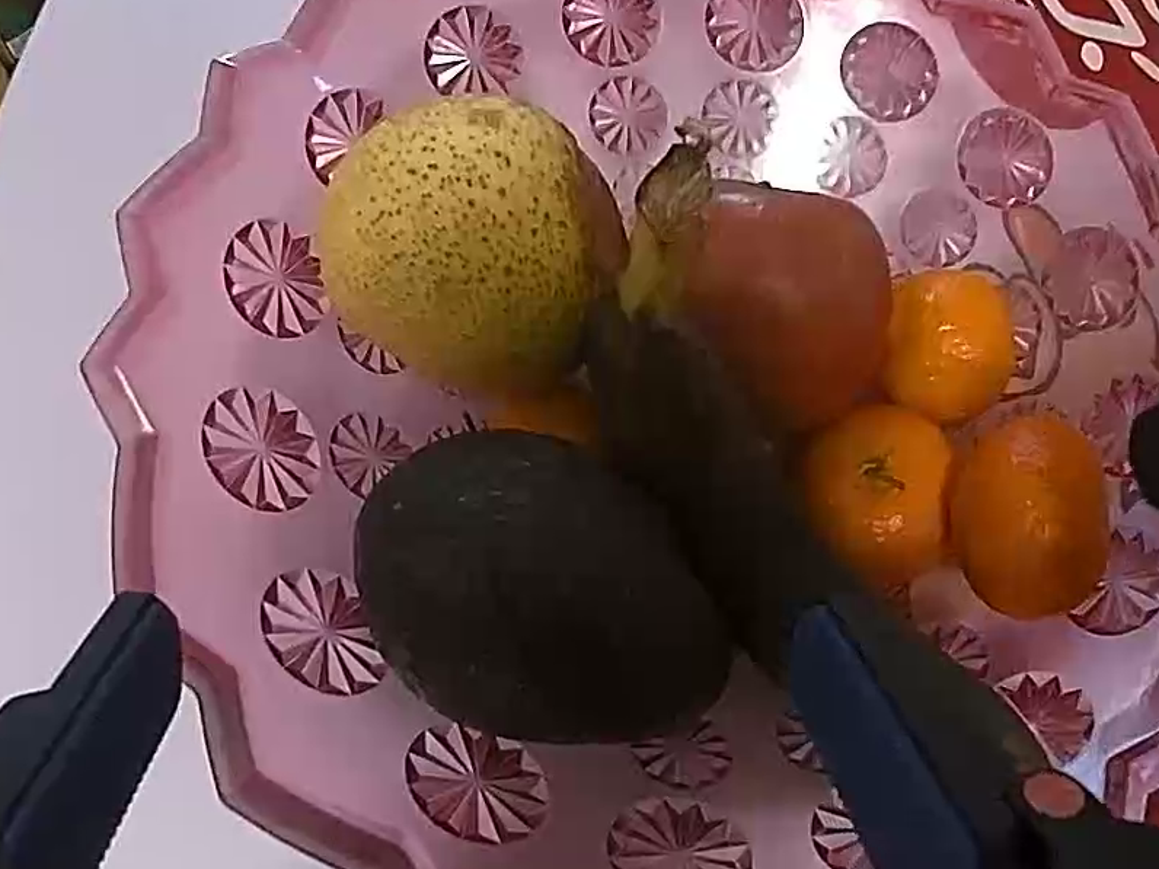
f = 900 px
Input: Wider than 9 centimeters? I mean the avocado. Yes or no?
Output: No
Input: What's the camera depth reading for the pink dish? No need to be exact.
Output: 21 centimeters
